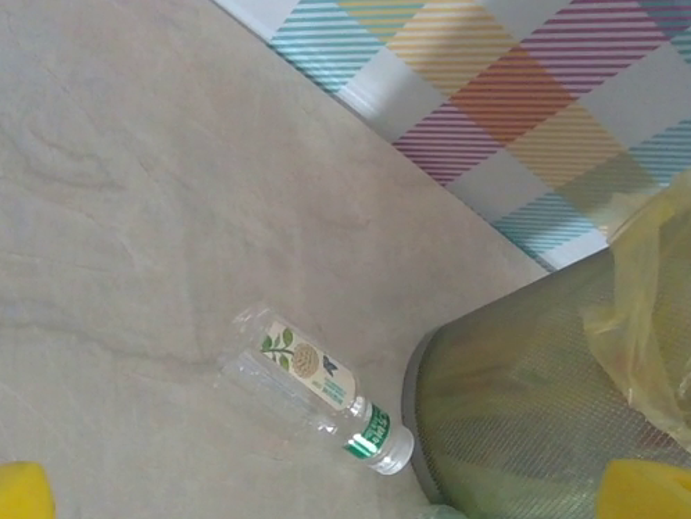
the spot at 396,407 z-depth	47.6 cm
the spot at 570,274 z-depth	40.3 cm
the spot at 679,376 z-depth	28.8 cm
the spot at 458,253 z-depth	62.1 cm
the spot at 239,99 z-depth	49.8 cm
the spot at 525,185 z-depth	64.7 cm
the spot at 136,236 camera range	38.4 cm
